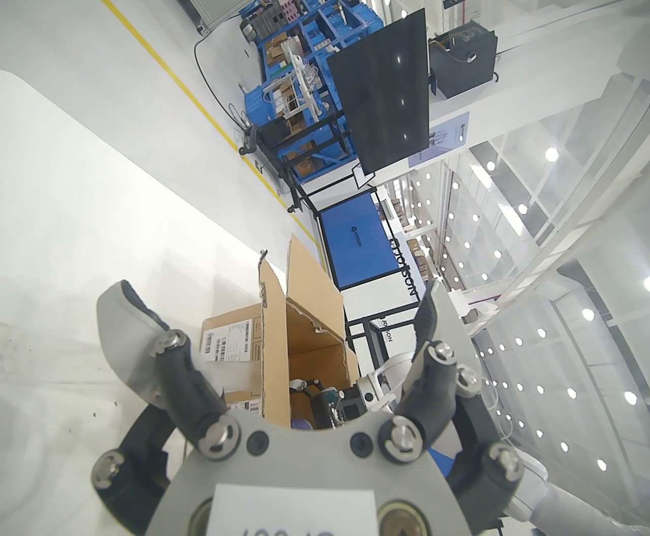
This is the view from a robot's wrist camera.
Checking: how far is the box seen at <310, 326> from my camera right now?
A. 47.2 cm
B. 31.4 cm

A

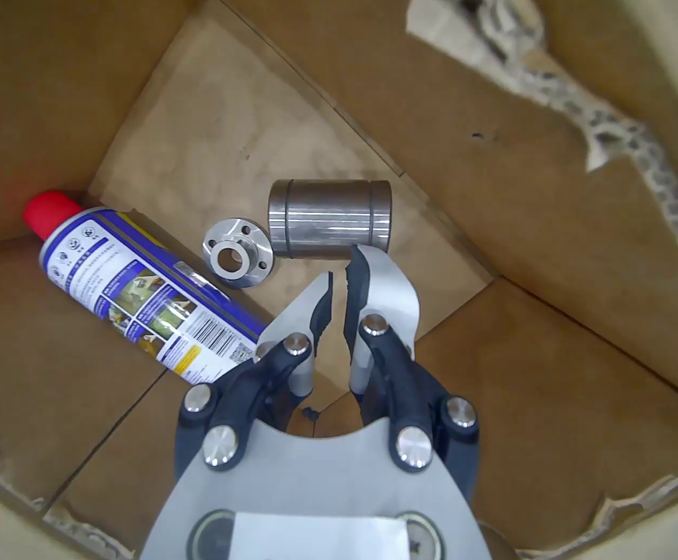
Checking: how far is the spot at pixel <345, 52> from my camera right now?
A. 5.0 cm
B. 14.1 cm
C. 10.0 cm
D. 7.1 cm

C

